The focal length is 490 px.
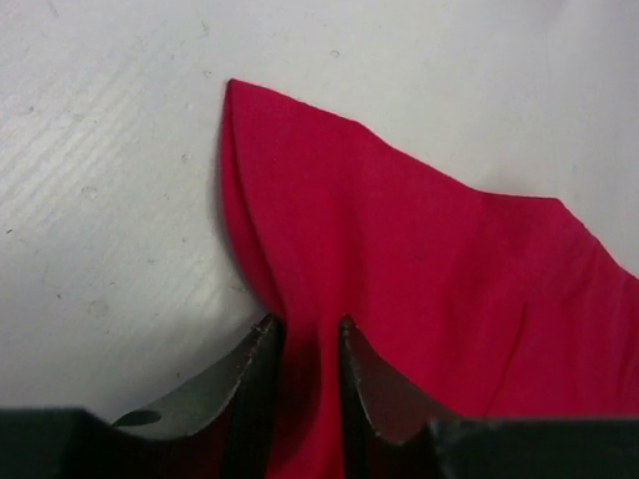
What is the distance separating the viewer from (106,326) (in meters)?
0.122

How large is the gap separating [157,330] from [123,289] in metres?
0.014

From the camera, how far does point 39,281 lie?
0.115m

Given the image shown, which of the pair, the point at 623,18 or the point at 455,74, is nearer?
the point at 455,74

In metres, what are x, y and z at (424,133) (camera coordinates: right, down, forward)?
(0.042, -0.042, 0.194)

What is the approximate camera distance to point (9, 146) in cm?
11.4

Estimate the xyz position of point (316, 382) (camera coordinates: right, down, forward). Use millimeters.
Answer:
(-1, 27, 91)

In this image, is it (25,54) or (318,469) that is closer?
(318,469)

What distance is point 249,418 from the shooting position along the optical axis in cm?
7.3

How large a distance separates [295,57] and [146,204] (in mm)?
70

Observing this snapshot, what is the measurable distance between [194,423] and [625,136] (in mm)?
323

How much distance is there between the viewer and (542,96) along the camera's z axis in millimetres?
247

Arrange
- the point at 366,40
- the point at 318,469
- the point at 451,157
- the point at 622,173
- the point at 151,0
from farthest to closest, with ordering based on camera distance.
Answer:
the point at 622,173, the point at 451,157, the point at 366,40, the point at 151,0, the point at 318,469

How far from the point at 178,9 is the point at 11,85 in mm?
50

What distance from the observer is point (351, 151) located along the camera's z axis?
0.548ft

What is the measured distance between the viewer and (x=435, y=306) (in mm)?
188

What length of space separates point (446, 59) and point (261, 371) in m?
0.163

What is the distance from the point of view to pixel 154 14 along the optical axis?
13.5cm

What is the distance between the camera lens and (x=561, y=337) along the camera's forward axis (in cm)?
23.3

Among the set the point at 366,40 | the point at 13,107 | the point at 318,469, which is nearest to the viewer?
the point at 318,469

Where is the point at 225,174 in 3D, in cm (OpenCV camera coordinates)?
(-2.7, -1.9, 14.2)

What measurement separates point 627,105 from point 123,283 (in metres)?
0.316

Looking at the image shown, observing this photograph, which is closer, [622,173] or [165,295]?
[165,295]
